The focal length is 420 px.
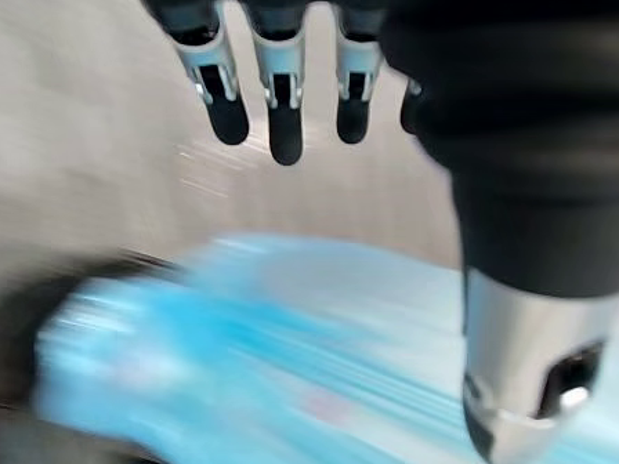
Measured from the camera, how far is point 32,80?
56.7cm

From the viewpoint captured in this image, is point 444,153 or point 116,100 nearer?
point 444,153

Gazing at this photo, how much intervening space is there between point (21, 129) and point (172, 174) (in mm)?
210

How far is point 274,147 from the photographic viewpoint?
0.614 ft

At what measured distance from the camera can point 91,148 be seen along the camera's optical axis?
0.616 metres

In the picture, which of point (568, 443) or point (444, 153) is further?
point (568, 443)

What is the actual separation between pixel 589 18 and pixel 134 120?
707 mm

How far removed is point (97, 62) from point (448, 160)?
0.701 meters

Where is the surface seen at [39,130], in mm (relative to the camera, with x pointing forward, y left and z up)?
(570, 355, 134)

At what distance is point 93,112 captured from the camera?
2.034 ft

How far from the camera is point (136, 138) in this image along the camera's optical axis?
664 millimetres

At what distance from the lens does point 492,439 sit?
0.073 metres

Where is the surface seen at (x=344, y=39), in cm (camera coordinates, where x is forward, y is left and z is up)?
(13.1, -1.1, 6.1)

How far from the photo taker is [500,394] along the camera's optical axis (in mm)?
66

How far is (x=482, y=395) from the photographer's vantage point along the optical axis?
0.227ft

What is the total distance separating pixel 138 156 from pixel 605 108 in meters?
0.699

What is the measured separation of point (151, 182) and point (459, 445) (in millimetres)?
604

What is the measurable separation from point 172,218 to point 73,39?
11.32 inches

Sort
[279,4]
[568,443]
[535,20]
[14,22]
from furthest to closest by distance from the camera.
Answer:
1. [14,22]
2. [568,443]
3. [279,4]
4. [535,20]

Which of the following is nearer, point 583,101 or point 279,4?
point 583,101

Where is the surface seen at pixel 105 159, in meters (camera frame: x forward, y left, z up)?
(0.631, 0.299, 0.107)

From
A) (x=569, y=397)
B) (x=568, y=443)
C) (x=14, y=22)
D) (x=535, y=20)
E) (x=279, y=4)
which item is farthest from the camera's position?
(x=14, y=22)

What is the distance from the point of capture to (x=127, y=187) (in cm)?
65.2
